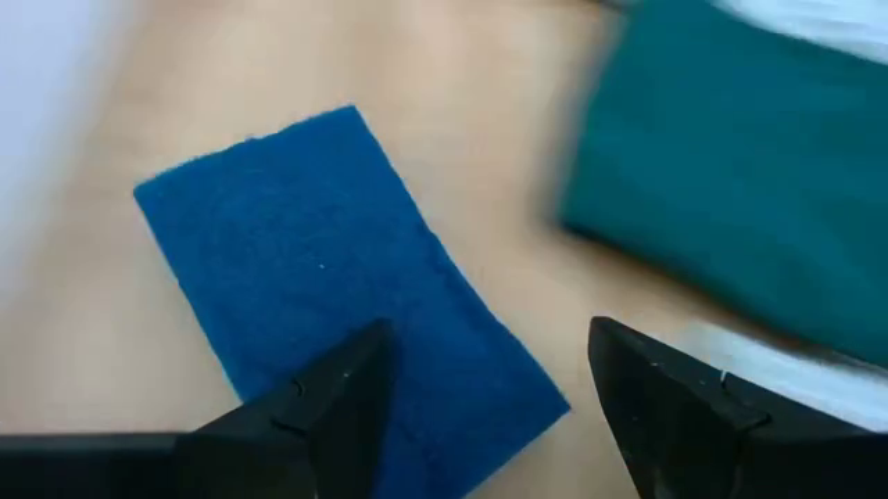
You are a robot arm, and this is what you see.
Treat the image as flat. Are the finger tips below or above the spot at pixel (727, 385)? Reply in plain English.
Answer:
In the image, the finger tips are above the spot at pixel (727, 385).
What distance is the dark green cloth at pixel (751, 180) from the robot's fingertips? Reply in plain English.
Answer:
The dark green cloth at pixel (751, 180) is located 117 millimeters from the end effector's fingertips.
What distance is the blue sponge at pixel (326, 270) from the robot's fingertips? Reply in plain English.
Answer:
The blue sponge at pixel (326, 270) is located 48 millimeters from the end effector's fingertips.
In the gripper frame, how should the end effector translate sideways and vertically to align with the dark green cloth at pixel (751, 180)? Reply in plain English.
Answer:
The alignment correction needed for the dark green cloth at pixel (751, 180) in the end effector's frame is 96 millimeters right and 26 millimeters up.
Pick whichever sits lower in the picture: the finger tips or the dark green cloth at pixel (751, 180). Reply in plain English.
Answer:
The finger tips are lower in the picture.
